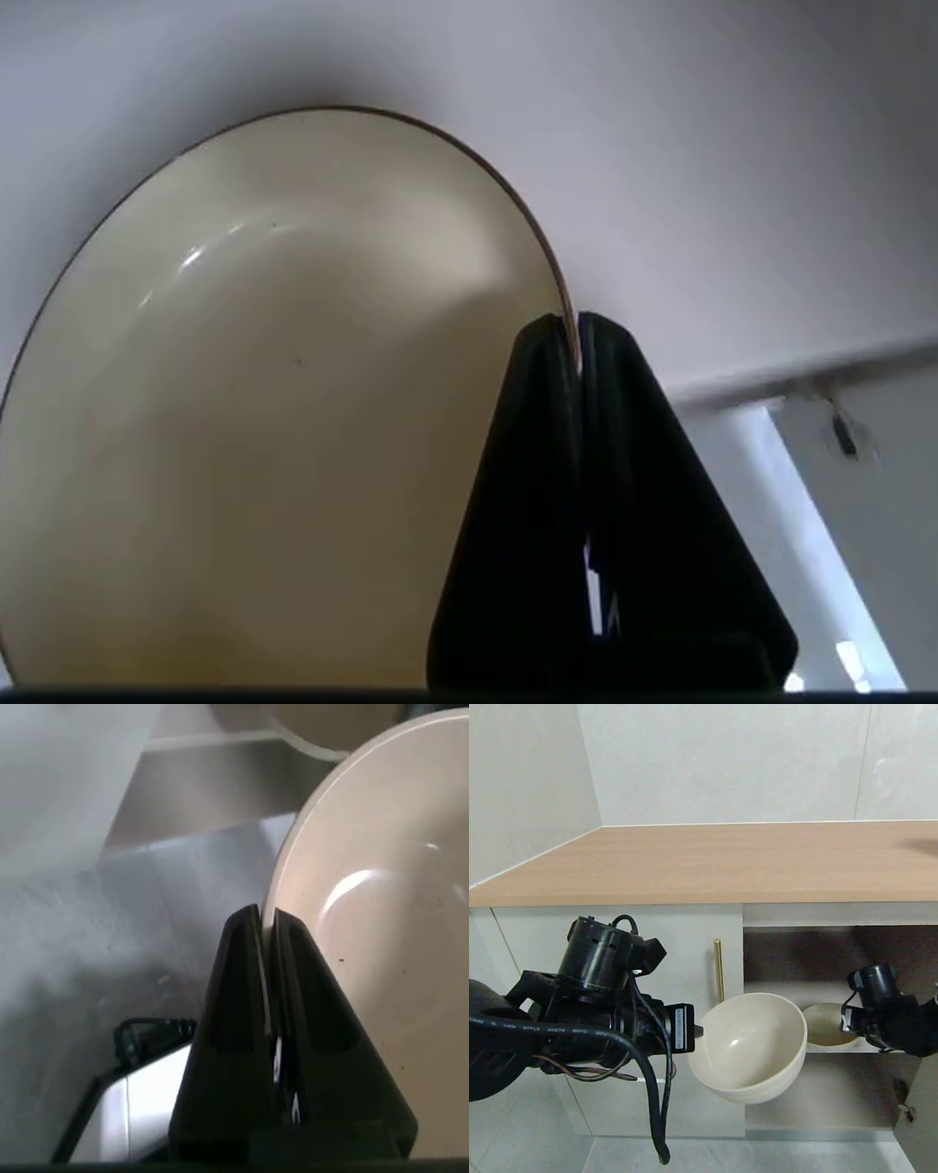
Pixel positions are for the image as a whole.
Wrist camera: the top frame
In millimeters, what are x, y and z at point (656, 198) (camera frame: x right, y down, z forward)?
(58, -47, 192)

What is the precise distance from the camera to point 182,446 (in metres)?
0.18

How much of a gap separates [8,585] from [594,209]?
18.1 centimetres

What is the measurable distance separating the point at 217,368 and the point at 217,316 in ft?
0.05

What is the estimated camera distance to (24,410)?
17.3 cm

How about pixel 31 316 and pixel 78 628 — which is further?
pixel 31 316

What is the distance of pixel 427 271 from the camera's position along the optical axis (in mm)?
173

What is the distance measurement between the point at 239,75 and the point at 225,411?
12.4 cm

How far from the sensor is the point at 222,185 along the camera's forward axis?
0.587 feet

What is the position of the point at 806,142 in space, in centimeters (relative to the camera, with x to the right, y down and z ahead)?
(10.1, -6.3, 18.4)

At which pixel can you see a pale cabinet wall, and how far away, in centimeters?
(841, 160), 18.0 centimeters

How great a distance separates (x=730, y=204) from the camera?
186 millimetres

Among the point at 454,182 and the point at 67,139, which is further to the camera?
the point at 67,139

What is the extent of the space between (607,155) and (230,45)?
0.14 meters

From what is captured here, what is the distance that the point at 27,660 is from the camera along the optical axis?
15.7 cm

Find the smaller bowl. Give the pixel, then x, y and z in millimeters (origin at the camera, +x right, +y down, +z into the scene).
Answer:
(274, 392), at (-53, 11, 183)

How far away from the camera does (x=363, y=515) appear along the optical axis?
0.17m

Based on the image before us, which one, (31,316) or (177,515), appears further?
(31,316)

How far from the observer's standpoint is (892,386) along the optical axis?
0.843ft
